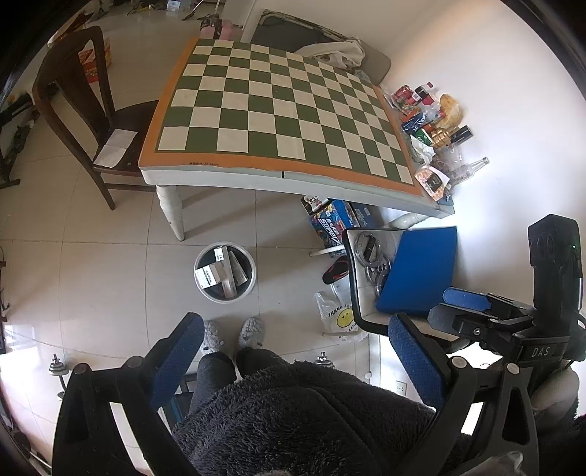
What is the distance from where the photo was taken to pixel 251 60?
581mm

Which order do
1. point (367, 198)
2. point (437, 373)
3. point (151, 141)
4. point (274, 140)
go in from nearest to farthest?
point (437, 373), point (151, 141), point (274, 140), point (367, 198)

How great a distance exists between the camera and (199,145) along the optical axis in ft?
1.442

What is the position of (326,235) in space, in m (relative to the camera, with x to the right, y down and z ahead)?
(0.177, -0.077, 1.292)

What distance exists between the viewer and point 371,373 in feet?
4.211

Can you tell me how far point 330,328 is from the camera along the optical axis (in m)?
1.173

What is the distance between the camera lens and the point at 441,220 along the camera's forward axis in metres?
0.913

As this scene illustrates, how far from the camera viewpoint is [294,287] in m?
1.229

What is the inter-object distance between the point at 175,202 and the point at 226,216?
54.0cm

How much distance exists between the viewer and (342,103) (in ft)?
2.254

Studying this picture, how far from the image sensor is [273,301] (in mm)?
1161

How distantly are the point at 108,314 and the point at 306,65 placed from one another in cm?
144.9

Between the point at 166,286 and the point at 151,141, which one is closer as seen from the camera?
the point at 151,141

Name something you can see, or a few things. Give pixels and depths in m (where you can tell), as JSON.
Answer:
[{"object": "white chair", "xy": [357, 286], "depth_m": 0.884}, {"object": "plastic bag", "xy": [337, 315], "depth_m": 1.176}, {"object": "white round bin", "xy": [224, 271], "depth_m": 0.847}, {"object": "checkered table", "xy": [278, 110], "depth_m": 0.556}, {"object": "glass bottle", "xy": [476, 165]}, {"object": "dark wooden chair", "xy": [73, 110]}]

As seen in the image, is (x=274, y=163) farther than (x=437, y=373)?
Yes

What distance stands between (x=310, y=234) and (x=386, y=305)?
0.659m

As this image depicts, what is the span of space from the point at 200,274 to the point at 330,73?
0.979 meters

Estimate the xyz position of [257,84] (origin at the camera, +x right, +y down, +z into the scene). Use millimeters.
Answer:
(-119, -515, 556)
